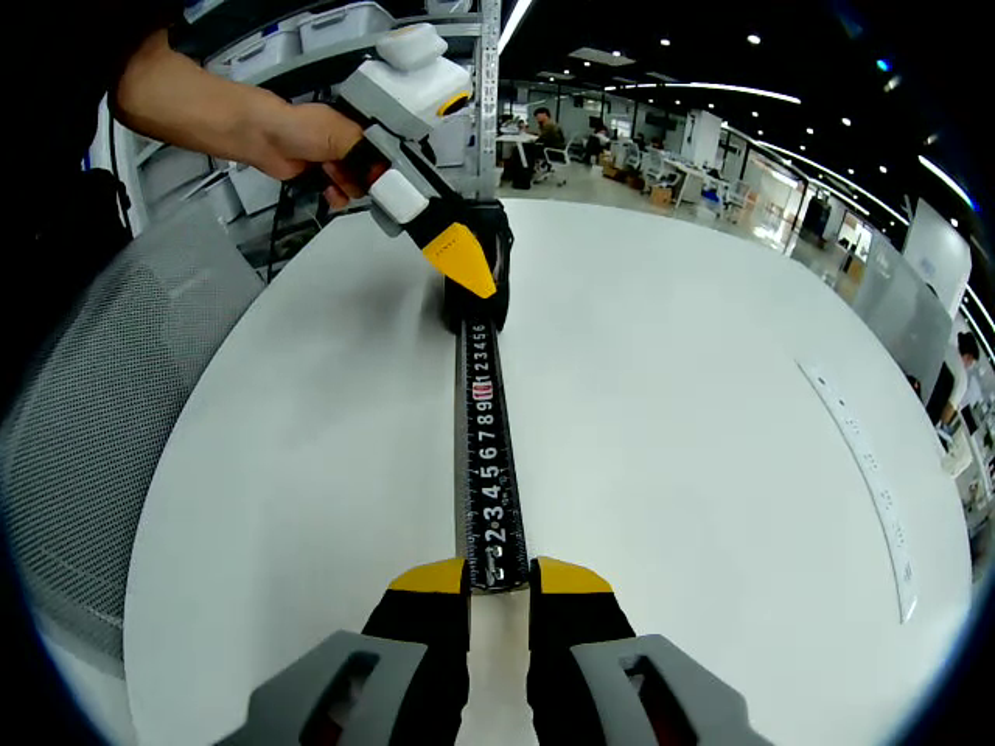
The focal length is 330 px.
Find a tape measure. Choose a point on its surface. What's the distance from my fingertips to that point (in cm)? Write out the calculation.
Where the fingertips would meet: at (511, 546), depth: about 12.5 cm
Tape measure: at (492, 529), depth: about 11.6 cm
Ahead = object depth - fingertip depth = 11.6 - 12.5 = -0.9 cm
Right of the fingertips: about -0.8 cm
Down from the fingertips: about -1.2 cm
Straight-line distance = sqrt(ahead^2 + right^2 + down^2) = sqrt((-0.9)^2 + (-0.8)^2 + (-1.2)^2) = 1.7 cm
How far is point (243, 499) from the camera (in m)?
0.132
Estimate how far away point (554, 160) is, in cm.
375.7
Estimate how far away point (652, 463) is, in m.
0.157
